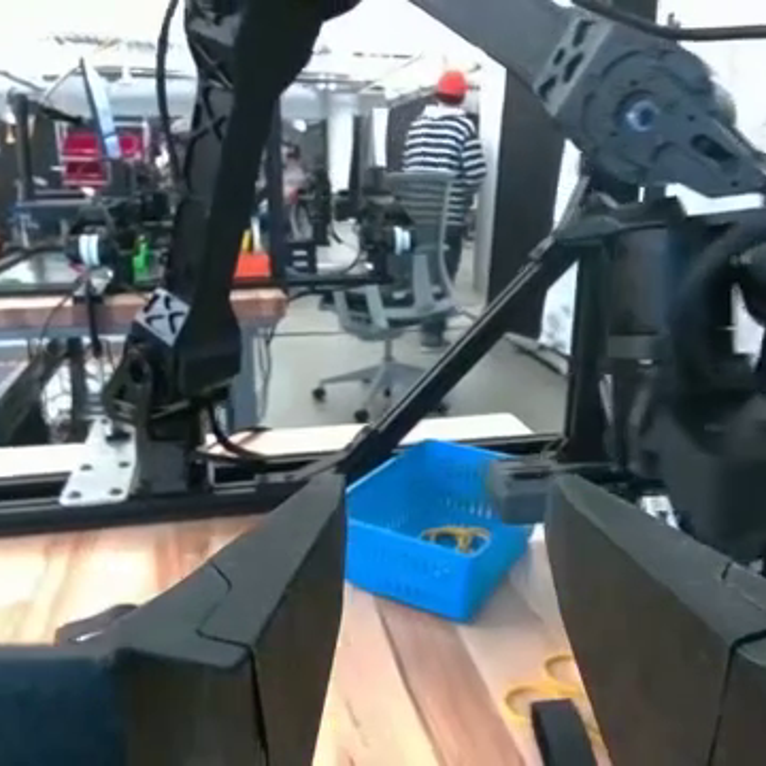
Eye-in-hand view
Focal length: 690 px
Prompt: Estimate how much forward motion is left before the fingertips draw even with the blue basket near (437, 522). Measure in inches.
Response: 15.1

Prompt: As the gripper's camera sees it, which way, up or down, to aim at the blue basket?
Response: down

